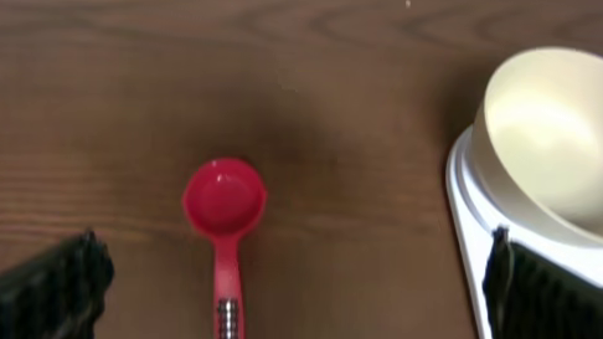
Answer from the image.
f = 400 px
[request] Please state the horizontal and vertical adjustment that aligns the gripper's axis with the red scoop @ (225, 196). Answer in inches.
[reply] 2.5 in left / 5.4 in down.
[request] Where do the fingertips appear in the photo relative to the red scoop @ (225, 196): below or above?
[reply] Below.
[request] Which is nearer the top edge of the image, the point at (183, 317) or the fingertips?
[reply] The fingertips.
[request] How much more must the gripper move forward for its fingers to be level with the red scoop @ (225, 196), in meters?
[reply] Approximately 0.205 m.
